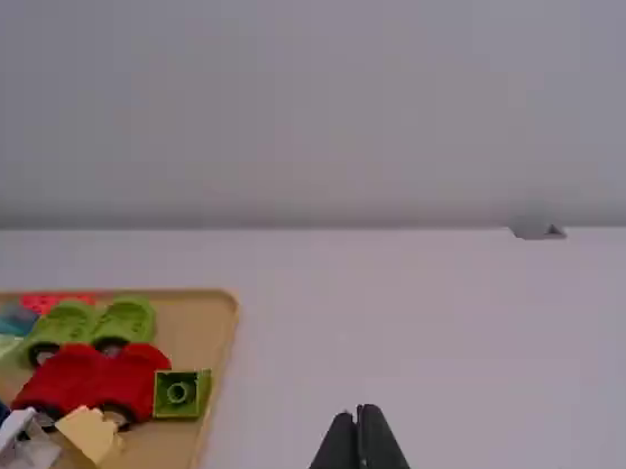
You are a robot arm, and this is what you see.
Would the red car seen at (134, 379) be cut away before the middle if you cropped the photo bit by bit from its left side?
=> Yes.
Where would the cream wedge seen at (91, 443) land, top or bottom, once the image is given a quarter-turn clockwise?
=> Top.
From the camera's view, does the red car seen at (134, 379) add to the count of things on the gripper's right side?
=> No.
